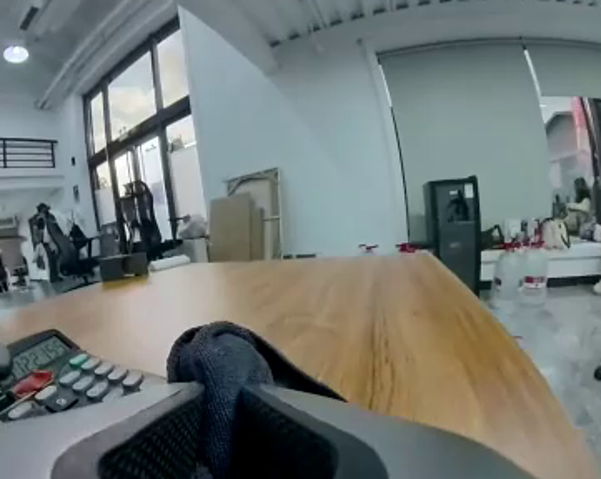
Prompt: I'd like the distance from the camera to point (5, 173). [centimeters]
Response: 301

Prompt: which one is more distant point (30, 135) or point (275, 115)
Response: point (30, 135)

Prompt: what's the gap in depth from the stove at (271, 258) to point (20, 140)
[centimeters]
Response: no stove in view

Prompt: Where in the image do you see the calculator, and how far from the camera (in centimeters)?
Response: (35, 375), 9 cm

